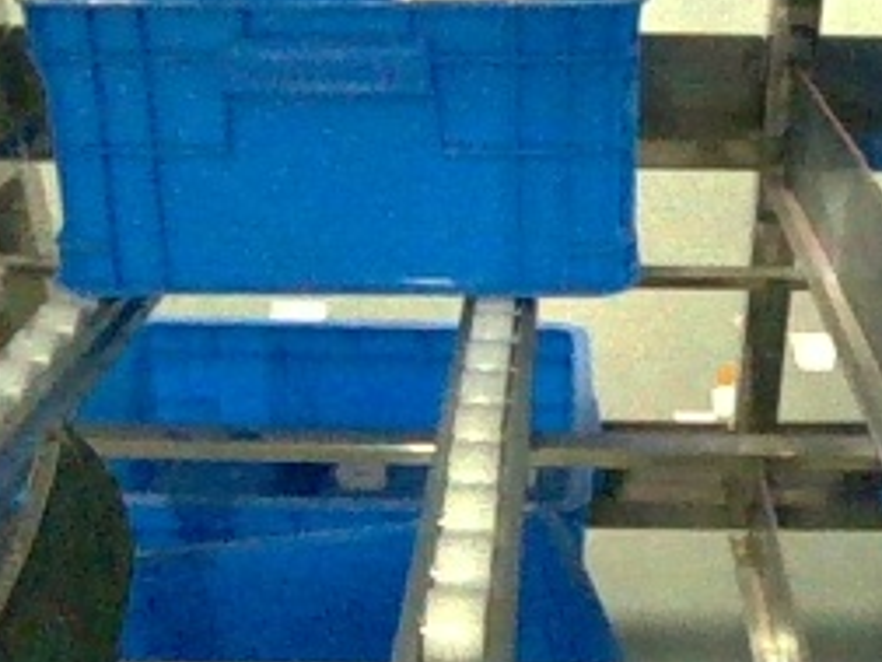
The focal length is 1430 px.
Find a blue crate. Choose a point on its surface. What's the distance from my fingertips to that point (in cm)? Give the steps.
Where the fingertips would meet: at (725, 524), depth ≈ 10.0 cm
Blue crate: at (278, 127), depth ≈ 73.4 cm
Forward = object depth − fingertip depth = 73.4 − 10.0 = 63.4 cm
Right of the fingertips ≈ -17.5 cm
Down from the fingertips ≈ -6.1 cm
Distance = √(forward² + right² + down²) = √(63.4² + (-17.5)² + (-6.1)²) = 66.1 cm
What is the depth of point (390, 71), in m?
0.72
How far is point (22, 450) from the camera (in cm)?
67.3
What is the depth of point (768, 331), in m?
1.24
